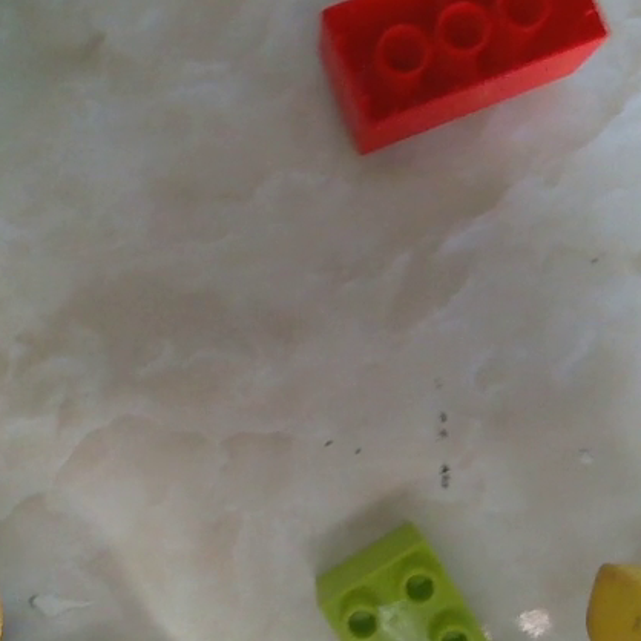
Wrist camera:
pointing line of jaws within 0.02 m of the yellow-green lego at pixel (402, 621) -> No
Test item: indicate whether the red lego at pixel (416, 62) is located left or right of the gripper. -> Right
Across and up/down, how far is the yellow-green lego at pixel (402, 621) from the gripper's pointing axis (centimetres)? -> Right 2.6 cm and down 4.6 cm
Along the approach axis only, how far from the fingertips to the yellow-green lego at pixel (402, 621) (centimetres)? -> 3.6 cm
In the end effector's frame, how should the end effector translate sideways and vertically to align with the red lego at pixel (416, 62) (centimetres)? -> Right 3.1 cm and up 7.6 cm
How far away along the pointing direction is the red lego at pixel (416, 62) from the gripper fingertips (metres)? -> 0.098 m
